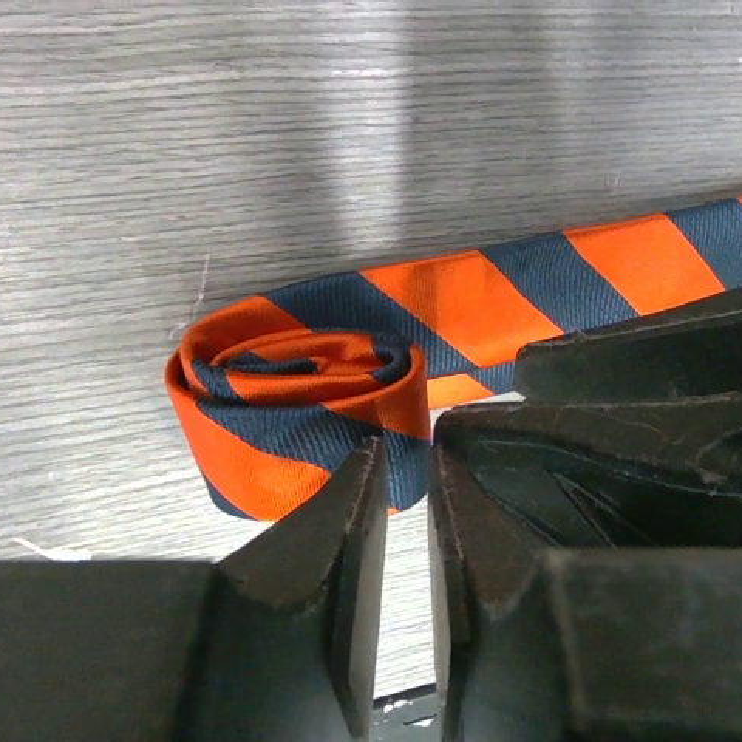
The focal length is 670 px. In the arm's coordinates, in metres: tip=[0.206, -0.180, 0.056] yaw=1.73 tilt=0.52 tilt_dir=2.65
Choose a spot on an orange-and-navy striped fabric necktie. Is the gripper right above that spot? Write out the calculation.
Orange-and-navy striped fabric necktie: at (317, 367)
Going straight down, the gripper lands at: (403, 453)
Gap right in the picture ≈ -0.014 m
Gap up in the picture ≈ 0.015 m
Picture right, in the arm's axes = (cos(yaw), sin(yaw)) = (cos(1.73), sin(1.73)) = (-0.159, 0.987)
Picture up, in the arm's axes = (-sin(yaw), cos(yaw)) = (-0.987, -0.159)
Move = gap right · picture right + gap up · picture up = -0.014 · (-0.159, 0.987) + 0.015 · (-0.987, -0.159) = (-0.013, -0.016) m
Goal = tip + move = (0.206, -0.180) + (-0.013, -0.016) = (0.193, -0.196) m
Distance to move = √((-0.013)² + (-0.016)²) = 0.021 m
Lined up (within 0.02 m)? 0.021 ≥ 0.02, so no
